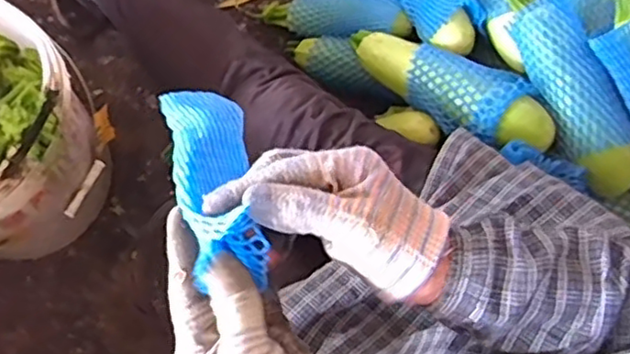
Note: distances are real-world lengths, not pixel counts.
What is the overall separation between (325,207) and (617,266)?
18.6 cm

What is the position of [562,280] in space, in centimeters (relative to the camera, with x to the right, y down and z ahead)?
(14.9, 6.2, 39.3)

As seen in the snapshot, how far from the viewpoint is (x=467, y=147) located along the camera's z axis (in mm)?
590

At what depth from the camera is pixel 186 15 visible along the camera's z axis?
767 millimetres

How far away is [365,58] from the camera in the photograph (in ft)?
2.460

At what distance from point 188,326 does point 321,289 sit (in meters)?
0.160

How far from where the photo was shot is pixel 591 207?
535 mm

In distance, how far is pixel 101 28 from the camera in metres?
0.883

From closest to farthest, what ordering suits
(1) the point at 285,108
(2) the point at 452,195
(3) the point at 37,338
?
1. (2) the point at 452,195
2. (1) the point at 285,108
3. (3) the point at 37,338

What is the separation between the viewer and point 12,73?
2.331 feet

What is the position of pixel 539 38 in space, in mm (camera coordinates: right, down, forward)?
(222, -137, 644)

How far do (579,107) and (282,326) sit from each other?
0.393 meters

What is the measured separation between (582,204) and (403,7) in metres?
0.362

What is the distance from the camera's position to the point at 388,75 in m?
0.733

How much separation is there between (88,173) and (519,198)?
0.484m

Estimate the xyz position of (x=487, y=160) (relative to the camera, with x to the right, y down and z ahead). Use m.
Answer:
(0.155, -0.015, 0.584)

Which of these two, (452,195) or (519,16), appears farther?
(519,16)

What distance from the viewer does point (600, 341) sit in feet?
1.275

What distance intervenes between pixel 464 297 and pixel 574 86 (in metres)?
0.338

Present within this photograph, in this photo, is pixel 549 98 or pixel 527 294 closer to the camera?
pixel 527 294

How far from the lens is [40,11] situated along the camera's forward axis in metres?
0.992

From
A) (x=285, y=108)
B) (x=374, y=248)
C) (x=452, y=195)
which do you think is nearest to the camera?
(x=374, y=248)

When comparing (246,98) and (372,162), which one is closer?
(372,162)
